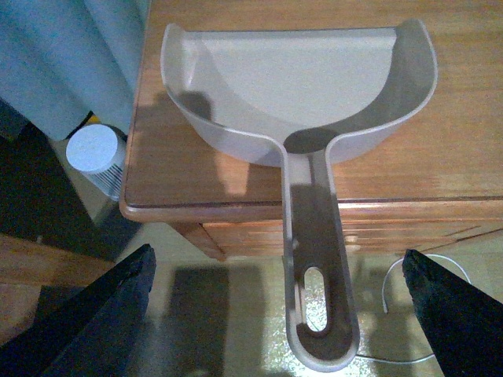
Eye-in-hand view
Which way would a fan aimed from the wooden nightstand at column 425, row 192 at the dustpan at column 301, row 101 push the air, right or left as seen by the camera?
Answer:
Left.
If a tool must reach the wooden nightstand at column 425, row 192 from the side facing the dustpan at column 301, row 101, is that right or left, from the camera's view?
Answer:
Left.
